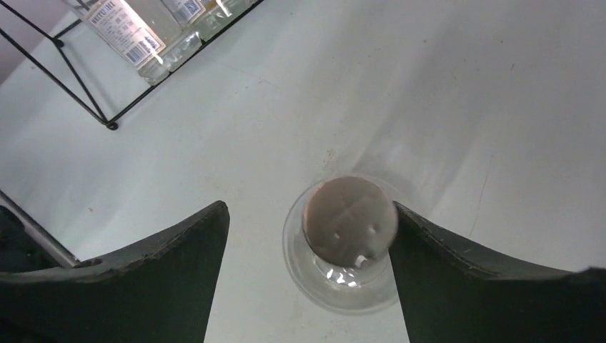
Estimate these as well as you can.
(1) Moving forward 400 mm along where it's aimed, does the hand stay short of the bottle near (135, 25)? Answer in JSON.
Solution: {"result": false}
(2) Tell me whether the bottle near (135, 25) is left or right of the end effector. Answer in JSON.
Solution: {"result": "left"}
